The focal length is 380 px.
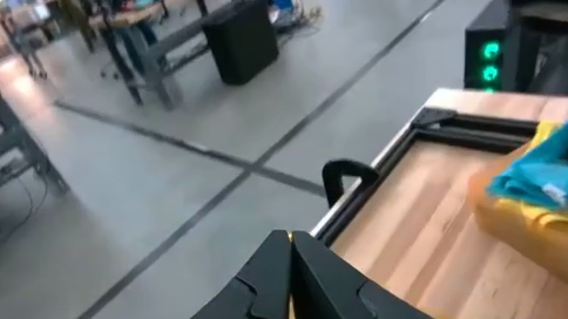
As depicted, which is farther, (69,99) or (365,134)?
(69,99)

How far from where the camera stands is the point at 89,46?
5543mm

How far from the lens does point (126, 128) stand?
3559 millimetres

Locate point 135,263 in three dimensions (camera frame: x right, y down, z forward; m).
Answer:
(-0.808, 0.563, 1.982)

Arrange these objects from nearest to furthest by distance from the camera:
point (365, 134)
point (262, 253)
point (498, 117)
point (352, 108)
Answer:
point (262, 253) → point (498, 117) → point (365, 134) → point (352, 108)

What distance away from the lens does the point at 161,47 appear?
139.12 inches

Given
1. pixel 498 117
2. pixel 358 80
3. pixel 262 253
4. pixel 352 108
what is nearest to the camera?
pixel 262 253

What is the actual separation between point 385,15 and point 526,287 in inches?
159.52

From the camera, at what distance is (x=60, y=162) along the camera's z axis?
3329mm

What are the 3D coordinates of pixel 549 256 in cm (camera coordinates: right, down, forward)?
(29.6, 10.9, 43.3)

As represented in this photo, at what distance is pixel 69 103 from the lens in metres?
4.61

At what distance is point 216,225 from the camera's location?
2069mm

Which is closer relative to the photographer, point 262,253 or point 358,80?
point 262,253

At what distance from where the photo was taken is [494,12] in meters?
1.94

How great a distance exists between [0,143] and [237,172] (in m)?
1.68

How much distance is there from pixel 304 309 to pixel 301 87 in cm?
322.4

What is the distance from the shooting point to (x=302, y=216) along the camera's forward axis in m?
1.95

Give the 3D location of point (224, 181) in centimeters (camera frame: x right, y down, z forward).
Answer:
(-38.2, 14.0, 240.8)

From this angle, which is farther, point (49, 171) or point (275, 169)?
point (49, 171)

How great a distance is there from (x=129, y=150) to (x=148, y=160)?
13.45 inches

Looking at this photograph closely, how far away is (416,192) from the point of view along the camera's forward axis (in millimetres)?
603

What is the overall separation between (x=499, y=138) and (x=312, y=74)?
283.6 cm

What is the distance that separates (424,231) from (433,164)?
0.15 metres
